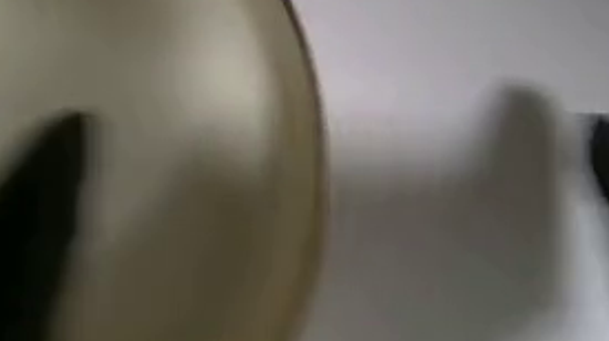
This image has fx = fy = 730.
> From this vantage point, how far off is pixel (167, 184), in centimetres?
About 17.4 cm from the camera.
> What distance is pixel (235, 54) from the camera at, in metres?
I'd say 0.169 m.
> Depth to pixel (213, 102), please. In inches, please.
Estimated at 6.8 in.
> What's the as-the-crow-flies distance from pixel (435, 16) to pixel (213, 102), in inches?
About 2.2 in apart.
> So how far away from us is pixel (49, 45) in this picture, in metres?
Looks like 0.178 m.
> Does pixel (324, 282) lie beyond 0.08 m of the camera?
Yep
